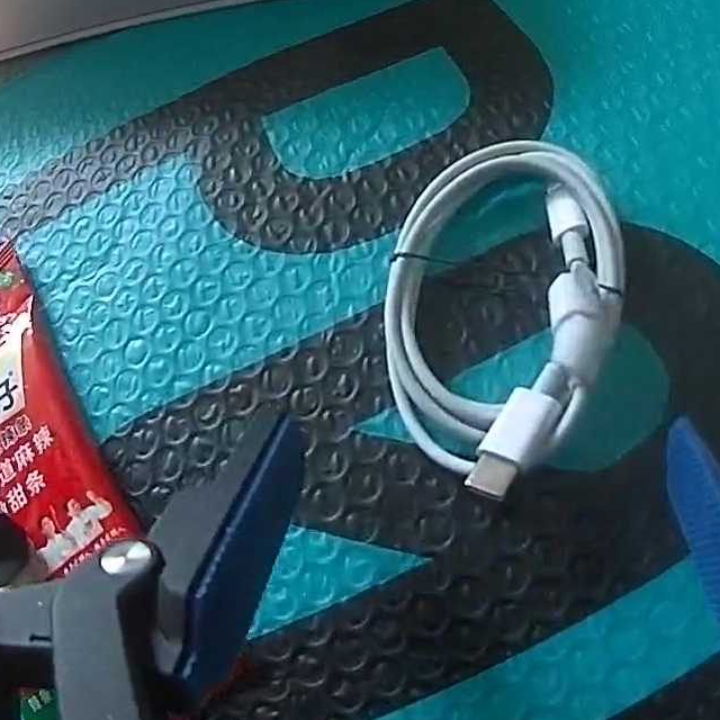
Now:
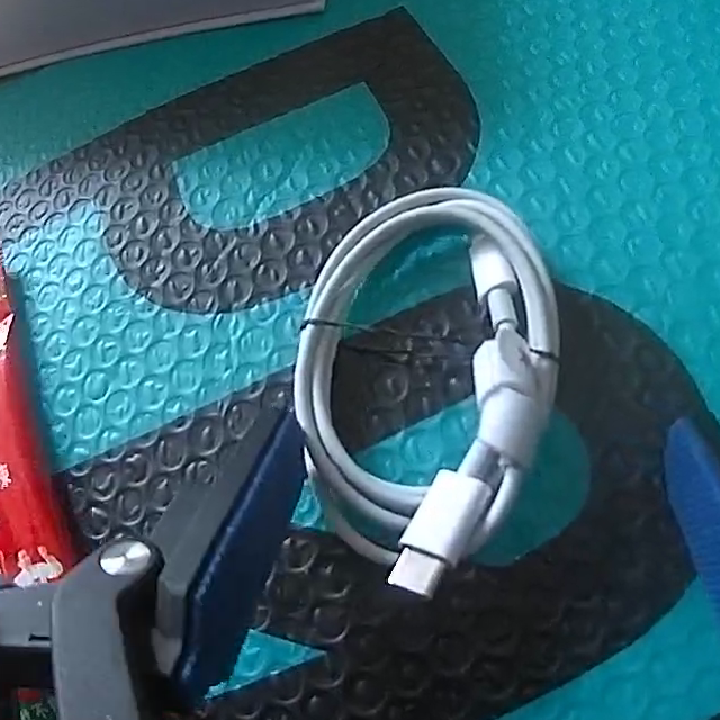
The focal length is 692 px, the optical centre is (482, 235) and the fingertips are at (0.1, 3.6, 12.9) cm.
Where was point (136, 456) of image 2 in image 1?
[241, 386]
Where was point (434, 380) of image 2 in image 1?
[525, 308]
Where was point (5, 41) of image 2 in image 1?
[71, 8]
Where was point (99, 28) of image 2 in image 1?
out of view
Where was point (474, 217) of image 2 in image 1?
[550, 167]
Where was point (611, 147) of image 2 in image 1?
[672, 106]
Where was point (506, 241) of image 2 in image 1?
[579, 188]
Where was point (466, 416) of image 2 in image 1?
[551, 339]
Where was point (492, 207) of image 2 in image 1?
[566, 158]
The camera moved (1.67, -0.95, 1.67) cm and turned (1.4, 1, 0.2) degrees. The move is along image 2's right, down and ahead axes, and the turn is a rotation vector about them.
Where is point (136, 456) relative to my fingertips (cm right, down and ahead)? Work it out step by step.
In image 1: (241, 386)
Lens distortion: too large to triangulate
Depth ~ 13.0 cm
Right of the camera ~ -7.4 cm
Down from the camera ~ 4.7 cm
Offset = (right, down, depth) - fingertips = (-7.4, 4.7, 13.0) - (0.1, 3.6, 12.9) = (-7.5, 1.1, 0.1) cm
Would closing now pinch that exact spot? no
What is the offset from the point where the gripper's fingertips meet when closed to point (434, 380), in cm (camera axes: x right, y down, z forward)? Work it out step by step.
In image 1: (525, 308)
Lens distortion: small
Corrected for the turn = (525, 308) rotated by (-1.4, -1, -0.2) degrees = (513, 325)
Shift in x = 513 - 434 = 79 px
Pixels from centre = 513 - 482 = 31 px
Depth = (focal length * move right - pixels from centre * move ahead) / shift = (692 * 1.67 - 31 * 1.67) / 79 = (1155.64 - 51.77) / 79 = 1103.87 / 79 = 14.0 cm
Right of the camera = (x - centre x) * depth / focal length = (434 - 482) * 14.0 / 692 = -1.0 cm
Down from the camera = (y - centre y) * depth / focal length = (380 - 235) * 14.0 / 692 = 2.9 cm
Offset = (right, down, depth) - fingertips = (-1.0, 2.9, 14.0) - (0.1, 3.6, 12.9) = (-1.1, -0.7, 1.1) cm
Would closing now pinch that exact spot? maybe
